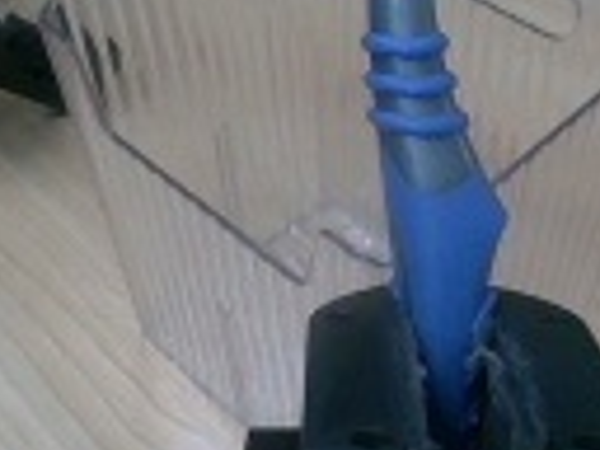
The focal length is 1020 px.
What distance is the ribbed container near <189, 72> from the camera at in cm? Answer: 26.7 centimeters.
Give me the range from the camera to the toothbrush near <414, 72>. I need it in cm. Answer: 9.7 centimeters.
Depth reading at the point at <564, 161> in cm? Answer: 19.1 centimeters.
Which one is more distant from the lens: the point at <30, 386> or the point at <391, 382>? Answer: The point at <30, 386>.
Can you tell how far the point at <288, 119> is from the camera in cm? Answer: 30.4 centimeters.
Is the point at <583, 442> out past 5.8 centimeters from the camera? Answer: Yes.
